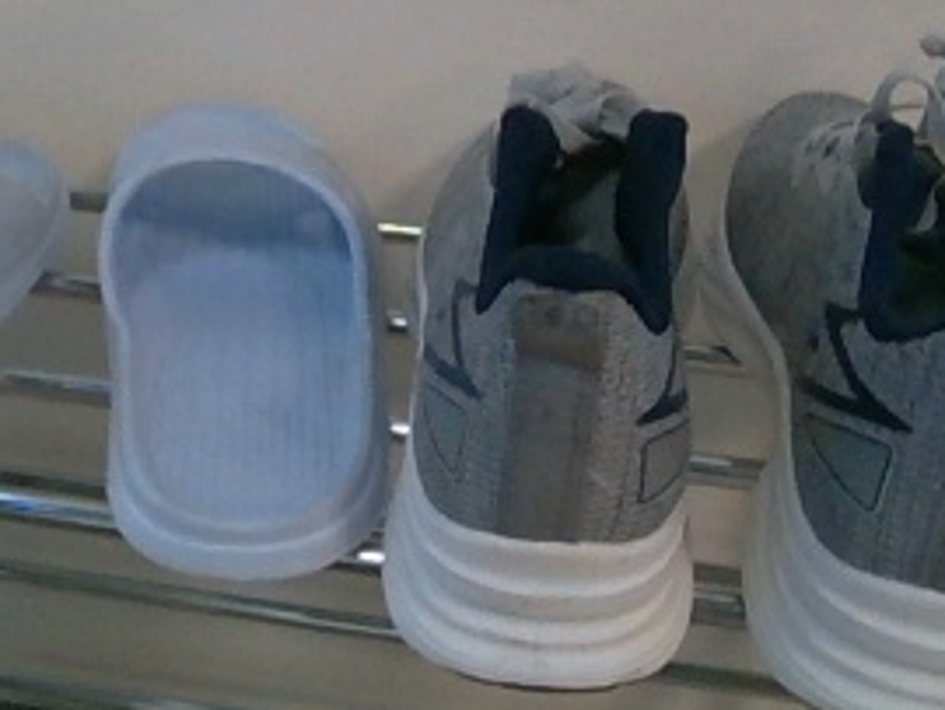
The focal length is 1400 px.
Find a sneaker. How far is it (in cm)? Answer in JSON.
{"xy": [537, 536], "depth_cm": 32.6}
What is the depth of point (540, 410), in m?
0.311
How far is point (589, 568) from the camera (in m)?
0.328
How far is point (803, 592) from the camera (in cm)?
33.5
